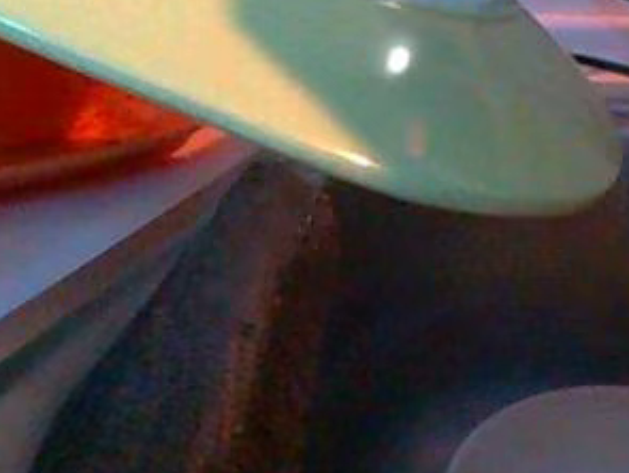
Depth of the surface at column 278, row 67 from the viewer, in centimeters? Spell it out.

thirteen centimetres

Distance between the surface at column 210, row 45 and the surface at column 278, row 67 please
[centimeters] Spell it out.

one centimetre

how far past the surface at column 259, row 175 is the surface at column 297, row 11, depth-wise
[centimeters] Spell it out.

five centimetres

